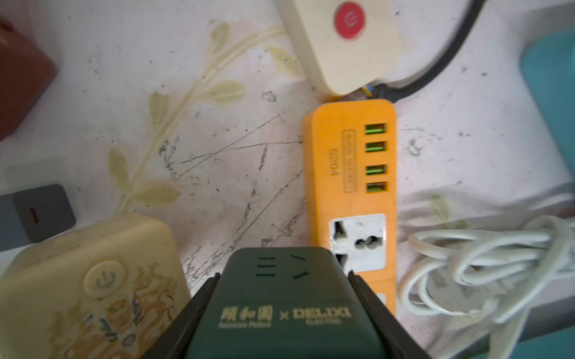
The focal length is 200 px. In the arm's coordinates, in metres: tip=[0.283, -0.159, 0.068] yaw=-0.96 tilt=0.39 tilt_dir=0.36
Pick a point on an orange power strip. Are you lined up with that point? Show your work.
Orange power strip: at (348, 174)
Where the gripper would land: (276, 240)
Offset right in the picture ≈ 0.039 m
Offset up in the picture ≈ 0.048 m
Picture right, in the arm's axes = (cos(yaw), sin(yaw)) = (cos(-0.96), sin(-0.96)) = (0.574, -0.819)
Picture up, in the arm's axes = (-sin(yaw), cos(yaw)) = (0.819, 0.574)
Move = offset right * picture right + offset up * picture up = 0.039 * (0.574, -0.819) + 0.048 * (0.819, 0.574) = (0.062, -0.004) m
New position = tip + move = (0.283, -0.159) + (0.062, -0.004) = (0.345, -0.163) m
Length of the move = sqrt(0.062^2 + (-0.004)^2) = 0.062 m
Lined up (within 0.02 m)? 0.062 >= 0.02, so no
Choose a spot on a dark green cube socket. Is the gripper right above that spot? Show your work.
Dark green cube socket: at (280, 313)
Where the gripper would land: (276, 240)
Offset right in the picture ≈ -0.005 m
Offset up in the picture ≈ 0.014 m, after correcting for the viewing angle (in raw pixels, the point is below the landing spot)
Picture right, in the arm's axes = (cos(yaw), sin(yaw)) = (cos(-0.96), sin(-0.96)) = (0.574, -0.819)
Picture up, in the arm's axes = (-sin(yaw), cos(yaw)) = (0.819, 0.574)
Move = offset right * picture right + offset up * picture up = -0.005 * (0.574, -0.819) + 0.014 * (0.819, 0.574) = (0.009, 0.012) m
New position = tip + move = (0.283, -0.159) + (0.009, 0.012) = (0.292, -0.147) m
Length of the move = sqrt(0.009^2 + 0.012^2) = 0.015 m
Lined up (within 0.02 m)? 0.015 < 0.02, so yes
